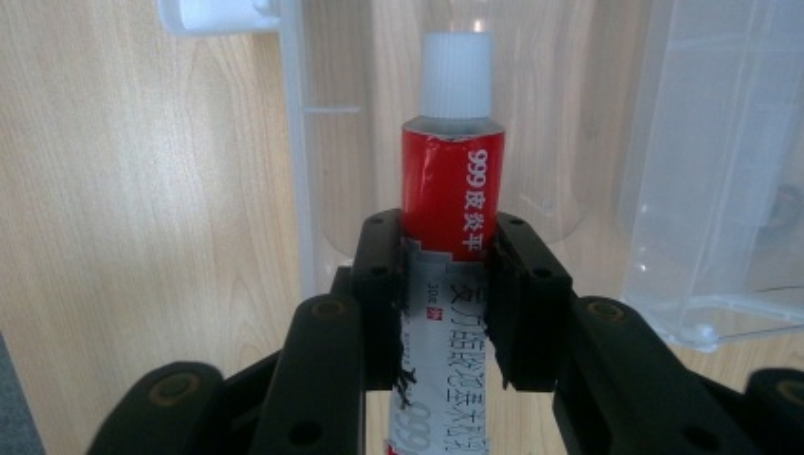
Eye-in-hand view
how wide would u say the white cap at [456, 61] is

1.4 centimeters

How far does the white cap at [456, 61] lie from the point of view of this shot?

8.2 centimeters

